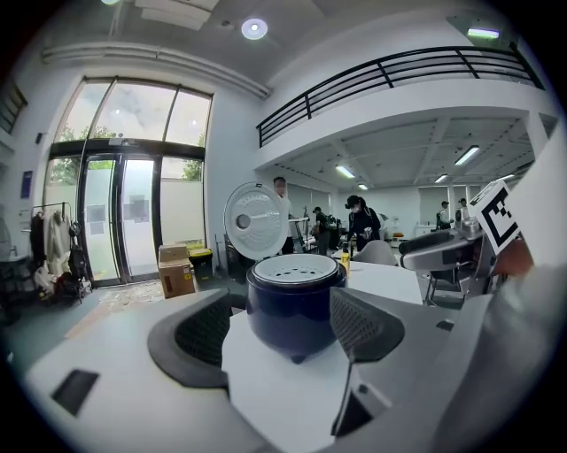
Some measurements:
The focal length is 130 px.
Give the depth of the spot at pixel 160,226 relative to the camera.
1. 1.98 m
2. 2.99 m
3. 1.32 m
2
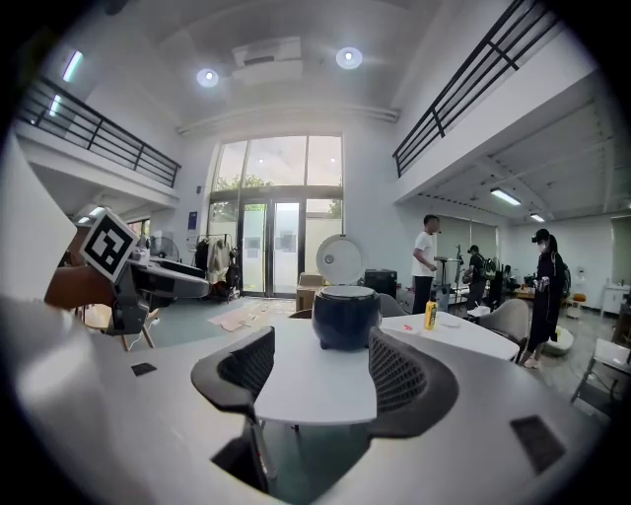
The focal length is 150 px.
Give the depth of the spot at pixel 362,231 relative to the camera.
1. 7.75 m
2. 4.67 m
2
